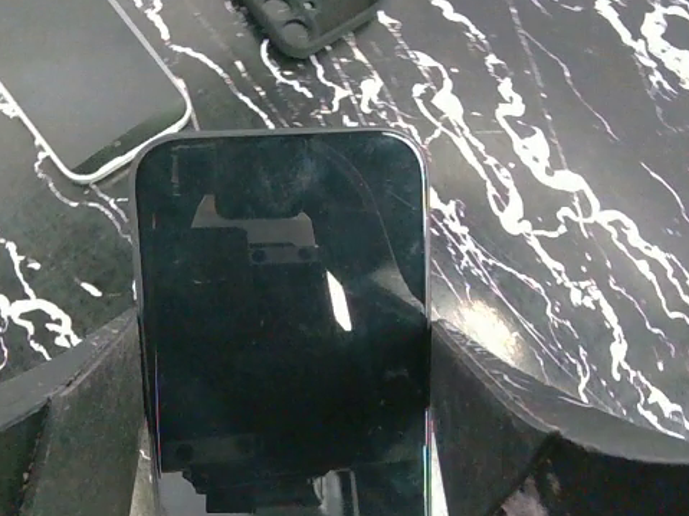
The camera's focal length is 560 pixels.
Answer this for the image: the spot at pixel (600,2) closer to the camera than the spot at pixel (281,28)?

no

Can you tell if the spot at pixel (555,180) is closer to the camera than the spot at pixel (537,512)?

no

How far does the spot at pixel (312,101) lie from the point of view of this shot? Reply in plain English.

0.307 metres from the camera.

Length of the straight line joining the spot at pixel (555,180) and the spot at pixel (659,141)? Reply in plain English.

My estimate is 0.088 metres.

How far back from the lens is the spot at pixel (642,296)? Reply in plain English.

It's 0.351 metres away.

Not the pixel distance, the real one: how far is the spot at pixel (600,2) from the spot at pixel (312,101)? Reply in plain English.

That's roughly 0.220 metres.

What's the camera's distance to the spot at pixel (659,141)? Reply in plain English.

Approximately 0.377 metres.

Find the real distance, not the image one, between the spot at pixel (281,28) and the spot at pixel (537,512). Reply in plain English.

My estimate is 0.284 metres.

